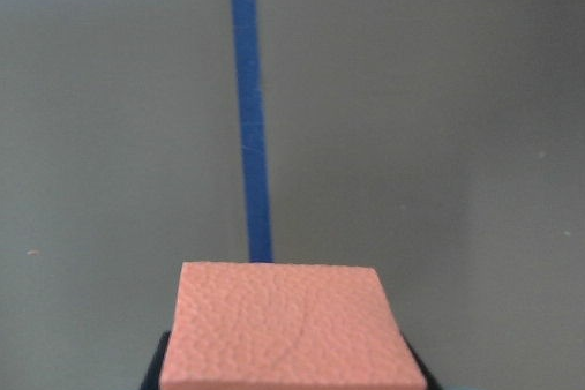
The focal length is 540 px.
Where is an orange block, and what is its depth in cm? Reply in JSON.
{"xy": [285, 353], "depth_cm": 13.2}
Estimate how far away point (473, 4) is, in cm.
20.5
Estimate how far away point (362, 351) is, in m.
0.133
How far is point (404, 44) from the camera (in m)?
0.209
